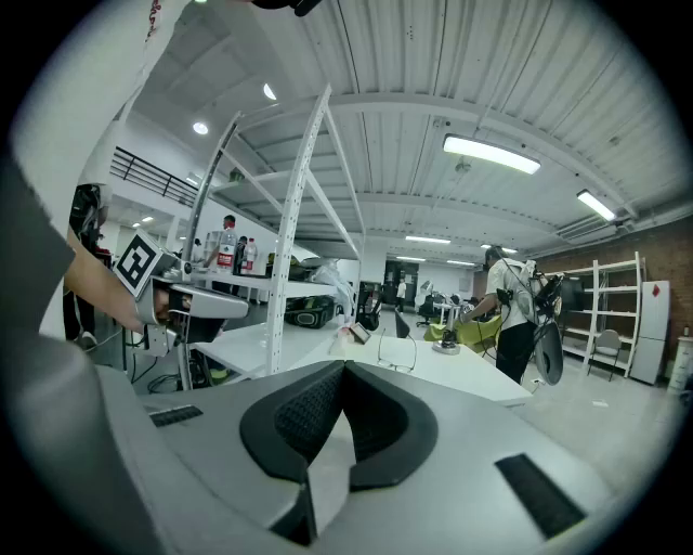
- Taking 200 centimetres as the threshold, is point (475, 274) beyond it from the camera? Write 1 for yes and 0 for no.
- 1
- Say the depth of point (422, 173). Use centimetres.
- 220.6 centimetres
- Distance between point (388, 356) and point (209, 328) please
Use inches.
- 26.2 inches
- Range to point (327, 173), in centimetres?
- 110.8 centimetres
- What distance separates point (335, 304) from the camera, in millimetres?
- 1909 millimetres
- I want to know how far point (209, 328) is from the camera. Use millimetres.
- 196 millimetres
